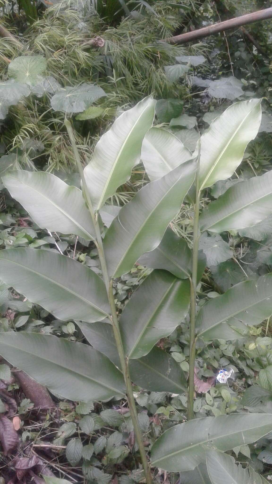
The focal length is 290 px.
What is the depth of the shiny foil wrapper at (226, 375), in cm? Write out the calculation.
Edges: (216, 376), (234, 376)
Real size ~ 6.0 cm
Size in the image = 234 - 216 = 18 px
Depth = focal length * real size / size in the image = 290 * 6.0 / 18 = 96.7 cm
